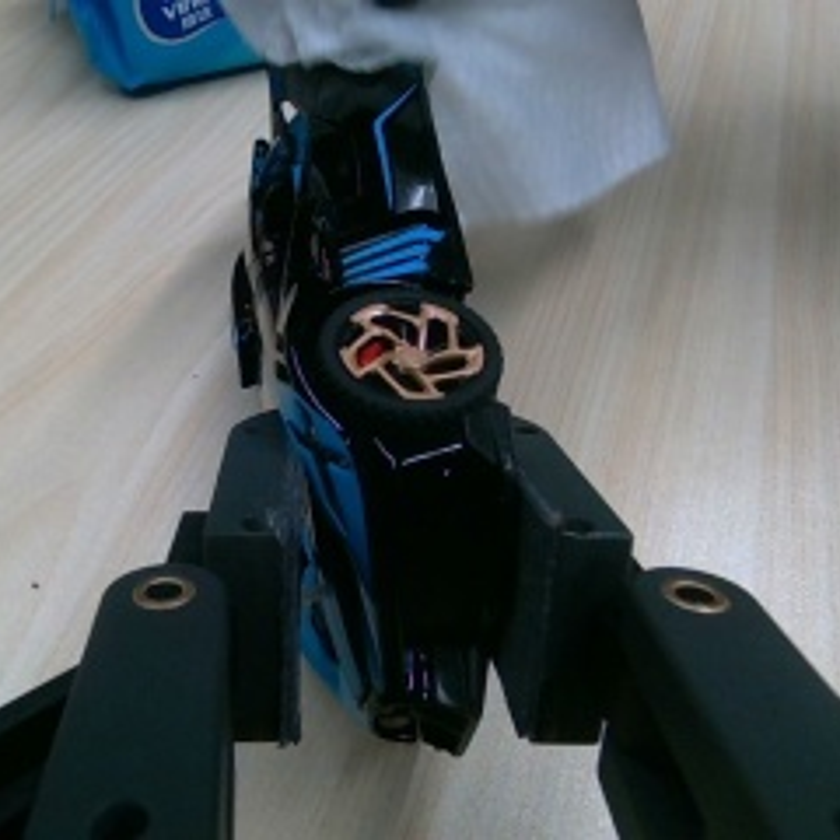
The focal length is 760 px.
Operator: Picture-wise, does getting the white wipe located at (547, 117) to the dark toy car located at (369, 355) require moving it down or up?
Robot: down
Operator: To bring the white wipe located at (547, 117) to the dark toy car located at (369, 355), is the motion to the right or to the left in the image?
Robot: left
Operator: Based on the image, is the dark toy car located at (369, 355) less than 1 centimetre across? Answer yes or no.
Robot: no
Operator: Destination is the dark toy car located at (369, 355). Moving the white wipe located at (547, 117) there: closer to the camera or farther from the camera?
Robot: closer
